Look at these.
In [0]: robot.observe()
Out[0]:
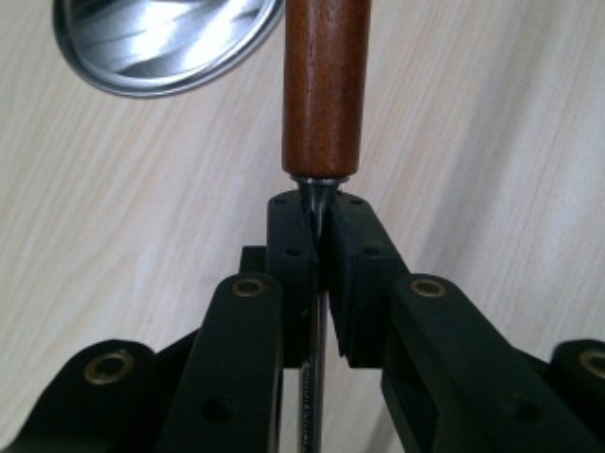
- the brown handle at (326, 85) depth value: 9.0 cm
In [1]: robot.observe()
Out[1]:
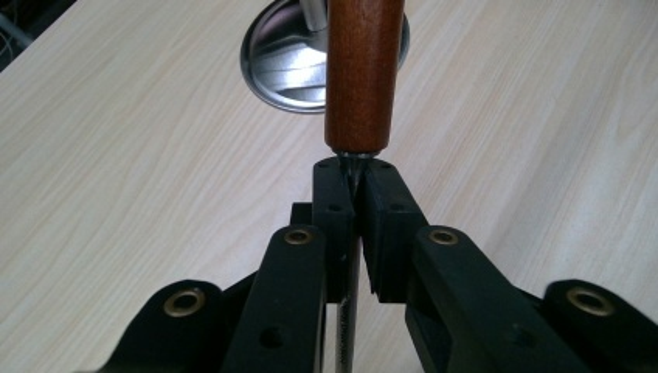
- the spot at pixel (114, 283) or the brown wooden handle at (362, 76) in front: The brown wooden handle at (362, 76)
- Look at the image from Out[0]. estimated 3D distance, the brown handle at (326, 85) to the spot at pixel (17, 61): 24.0 cm
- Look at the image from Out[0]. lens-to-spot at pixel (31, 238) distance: 20.8 cm
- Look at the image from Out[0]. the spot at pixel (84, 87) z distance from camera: 22.6 cm
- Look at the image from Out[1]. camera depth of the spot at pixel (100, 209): 27.1 cm
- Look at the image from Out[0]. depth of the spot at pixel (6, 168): 22.1 cm
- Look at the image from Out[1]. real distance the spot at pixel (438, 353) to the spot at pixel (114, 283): 25.3 cm
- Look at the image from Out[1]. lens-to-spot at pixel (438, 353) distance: 6.9 cm
